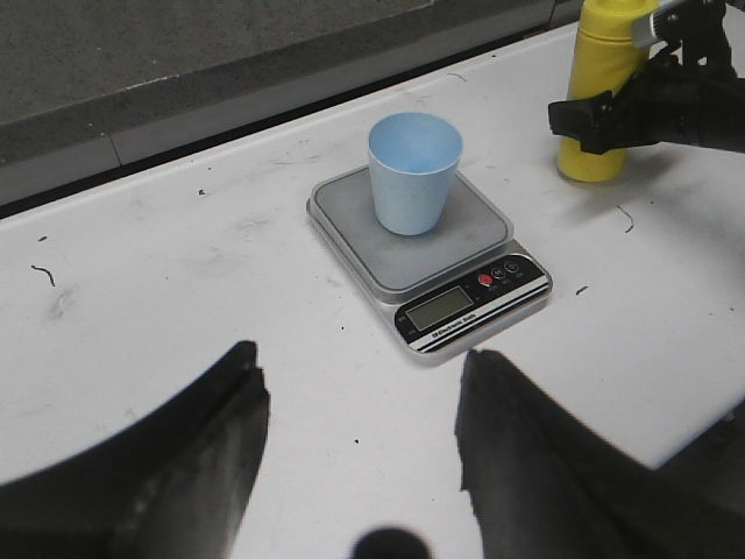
Q: Not the length, the width: how wide is the cup? [cm]
A: 6.7 cm
Q: What's the 3D distance the cup located at (414, 146) to the scale located at (448, 285)? [cm]
A: 12.1 cm
Q: How far away from the viewer does the scale sit? [cm]
A: 47.6 cm
